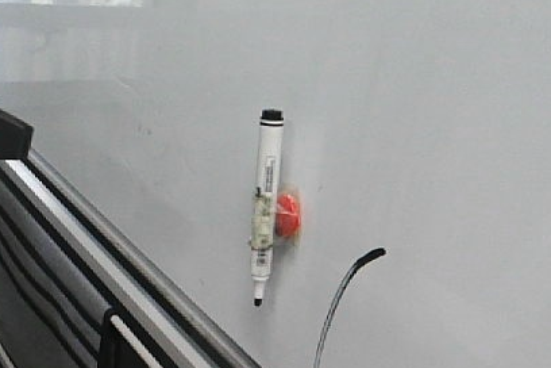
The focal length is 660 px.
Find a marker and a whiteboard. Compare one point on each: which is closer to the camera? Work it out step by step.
Marker: pixel (272, 122), depth ≈ 42.1 cm
Whiteboard: pixel (476, 103), depth ≈ 32.0 cm
Comparison: 32.0 < 42.1
Closer to the camera: whiteboard
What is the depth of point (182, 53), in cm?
51.6
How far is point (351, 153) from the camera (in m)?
0.391
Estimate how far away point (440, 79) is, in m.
0.334
